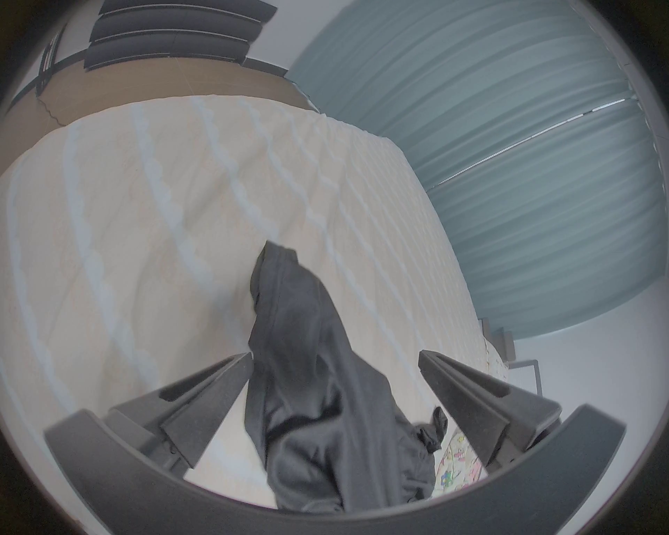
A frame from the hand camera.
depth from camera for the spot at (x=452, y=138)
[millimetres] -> about 920 millimetres
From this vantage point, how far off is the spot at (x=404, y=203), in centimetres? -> about 53.8 centimetres
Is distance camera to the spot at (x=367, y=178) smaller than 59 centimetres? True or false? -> true
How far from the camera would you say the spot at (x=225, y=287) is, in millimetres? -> about 133 millimetres
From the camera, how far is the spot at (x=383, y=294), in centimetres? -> about 28.5 centimetres
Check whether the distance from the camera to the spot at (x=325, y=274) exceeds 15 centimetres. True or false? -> true
